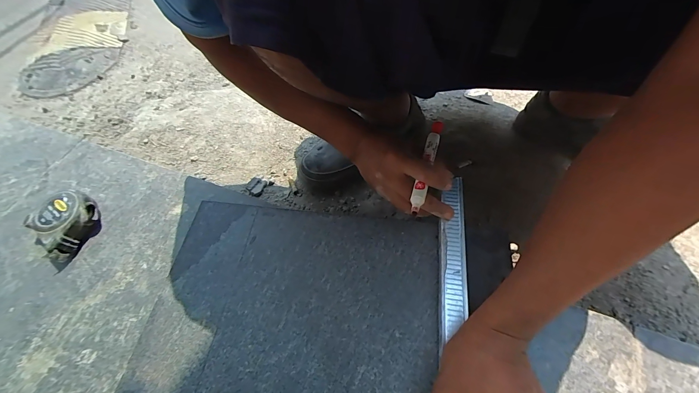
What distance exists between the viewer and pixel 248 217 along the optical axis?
1.287 feet

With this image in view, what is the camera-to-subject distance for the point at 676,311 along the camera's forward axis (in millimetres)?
341

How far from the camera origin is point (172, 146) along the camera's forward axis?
2.086 feet

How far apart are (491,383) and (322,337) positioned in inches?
6.31

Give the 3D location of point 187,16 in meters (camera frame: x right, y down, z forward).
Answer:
(-0.145, -0.161, 0.266)

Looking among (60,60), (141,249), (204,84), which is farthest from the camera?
(60,60)

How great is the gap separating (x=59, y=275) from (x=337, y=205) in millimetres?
385

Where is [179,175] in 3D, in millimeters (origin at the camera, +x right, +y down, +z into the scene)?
(-258, -32, 452)

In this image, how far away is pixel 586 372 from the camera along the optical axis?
28.8 cm

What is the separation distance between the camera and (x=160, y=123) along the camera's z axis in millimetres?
683

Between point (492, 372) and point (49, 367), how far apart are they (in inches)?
18.01

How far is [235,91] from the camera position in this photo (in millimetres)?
752

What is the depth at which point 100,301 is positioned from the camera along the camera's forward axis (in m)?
0.36

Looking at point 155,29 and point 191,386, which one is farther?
point 155,29

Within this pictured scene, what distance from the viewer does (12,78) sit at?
1.12 m

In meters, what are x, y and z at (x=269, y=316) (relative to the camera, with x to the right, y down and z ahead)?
(-0.088, 0.131, 0.325)

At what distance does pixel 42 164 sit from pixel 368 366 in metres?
0.61

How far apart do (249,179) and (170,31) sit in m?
0.84

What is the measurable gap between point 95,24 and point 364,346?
55.87 inches

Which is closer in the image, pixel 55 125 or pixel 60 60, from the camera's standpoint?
pixel 55 125

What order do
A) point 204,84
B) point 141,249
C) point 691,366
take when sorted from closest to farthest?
1. point 691,366
2. point 141,249
3. point 204,84

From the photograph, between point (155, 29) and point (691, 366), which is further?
point (155, 29)

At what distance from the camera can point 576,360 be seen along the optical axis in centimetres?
29.4
